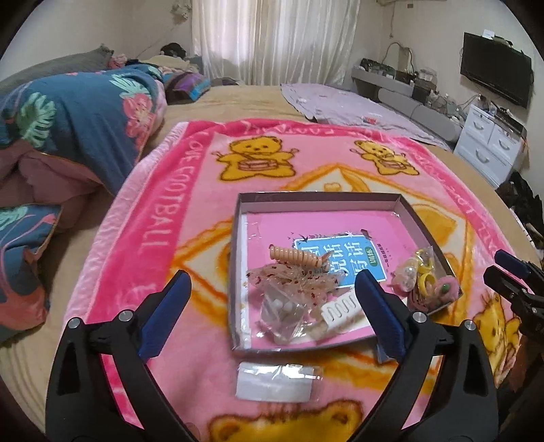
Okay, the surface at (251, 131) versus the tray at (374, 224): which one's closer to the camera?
the tray at (374, 224)
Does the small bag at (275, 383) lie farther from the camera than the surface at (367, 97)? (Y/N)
N
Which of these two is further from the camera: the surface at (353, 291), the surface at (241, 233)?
the surface at (241, 233)
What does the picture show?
A shallow dark-rimmed box of assorted small items sits on pink bedding with yellow cartoon bears, with gripper fingers at the bottom and right edges and folded bedding to the left.
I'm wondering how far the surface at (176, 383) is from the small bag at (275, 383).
10.2cm
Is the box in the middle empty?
No, it holds several items.
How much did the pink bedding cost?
Can't tell from the photo.
